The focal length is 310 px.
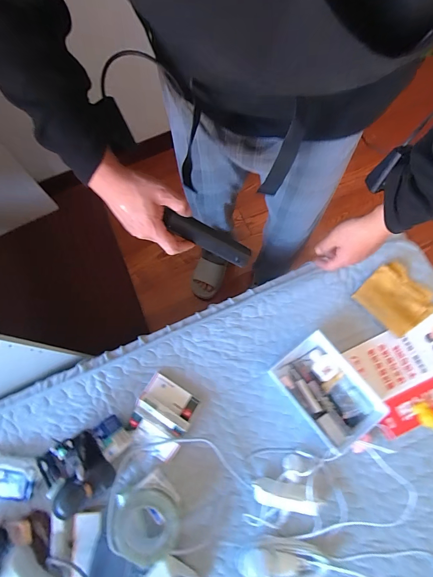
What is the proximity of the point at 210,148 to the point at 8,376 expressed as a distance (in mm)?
646

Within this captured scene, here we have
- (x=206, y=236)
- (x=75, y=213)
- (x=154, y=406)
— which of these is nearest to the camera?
(x=206, y=236)

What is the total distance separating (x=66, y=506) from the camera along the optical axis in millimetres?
561

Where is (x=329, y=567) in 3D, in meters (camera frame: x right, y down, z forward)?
(0.223, 0.550, 0.619)

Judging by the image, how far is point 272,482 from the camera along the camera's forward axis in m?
0.650

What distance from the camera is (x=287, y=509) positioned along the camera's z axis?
0.625 metres

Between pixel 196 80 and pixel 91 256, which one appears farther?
pixel 91 256

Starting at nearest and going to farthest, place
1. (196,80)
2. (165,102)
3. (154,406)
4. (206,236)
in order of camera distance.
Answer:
(196,80) → (206,236) → (165,102) → (154,406)

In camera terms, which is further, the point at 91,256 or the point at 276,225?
the point at 91,256

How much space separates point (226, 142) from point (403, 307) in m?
0.552

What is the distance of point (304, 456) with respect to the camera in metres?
0.660

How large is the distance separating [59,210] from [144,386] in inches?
39.58

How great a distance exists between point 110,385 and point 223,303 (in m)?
0.328

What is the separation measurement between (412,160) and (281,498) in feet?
2.085

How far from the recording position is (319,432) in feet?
2.166

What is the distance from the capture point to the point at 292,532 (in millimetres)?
658

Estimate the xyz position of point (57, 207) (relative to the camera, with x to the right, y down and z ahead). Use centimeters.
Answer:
(-69.1, -35.3, 136.8)

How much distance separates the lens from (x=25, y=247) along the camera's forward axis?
4.193 feet

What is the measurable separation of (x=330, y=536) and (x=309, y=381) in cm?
31.5

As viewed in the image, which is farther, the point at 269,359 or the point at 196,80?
the point at 269,359

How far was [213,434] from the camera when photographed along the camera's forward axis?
0.706m

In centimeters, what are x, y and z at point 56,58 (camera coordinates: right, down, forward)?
(-18.2, -26.3, 35.9)

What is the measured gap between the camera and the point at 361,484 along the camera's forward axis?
26.70 inches
